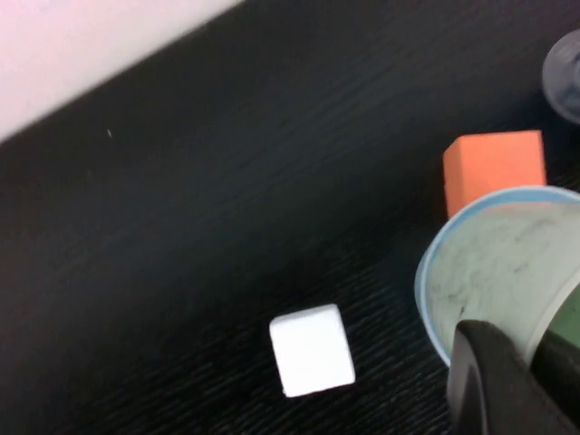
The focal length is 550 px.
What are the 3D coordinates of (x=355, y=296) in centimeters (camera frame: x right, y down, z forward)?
(3.5, 4.0, 30.1)

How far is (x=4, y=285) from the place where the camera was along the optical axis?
1.046ft

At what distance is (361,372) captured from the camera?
0.294m

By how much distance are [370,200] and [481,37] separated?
116 millimetres

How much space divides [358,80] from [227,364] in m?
0.178

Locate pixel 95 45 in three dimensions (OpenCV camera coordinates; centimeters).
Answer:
(-11.5, -10.4, 32.6)

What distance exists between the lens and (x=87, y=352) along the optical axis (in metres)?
0.308

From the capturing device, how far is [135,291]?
31.2 centimetres

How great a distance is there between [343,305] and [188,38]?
18.5 cm

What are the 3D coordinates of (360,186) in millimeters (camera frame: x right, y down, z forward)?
(39, -21, 312)

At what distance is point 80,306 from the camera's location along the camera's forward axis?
0.313 m

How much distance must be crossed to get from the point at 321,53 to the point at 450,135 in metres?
0.090

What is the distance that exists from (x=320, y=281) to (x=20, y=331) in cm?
17.1

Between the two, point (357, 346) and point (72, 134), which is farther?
point (72, 134)

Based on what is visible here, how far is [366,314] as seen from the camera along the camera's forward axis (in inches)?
11.76

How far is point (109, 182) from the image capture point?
12.77 inches

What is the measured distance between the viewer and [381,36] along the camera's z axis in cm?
32.7

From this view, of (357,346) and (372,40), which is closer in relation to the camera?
(357,346)

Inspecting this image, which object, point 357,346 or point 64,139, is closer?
point 357,346

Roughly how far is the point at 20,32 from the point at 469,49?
0.799 ft

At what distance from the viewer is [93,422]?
11.87 inches
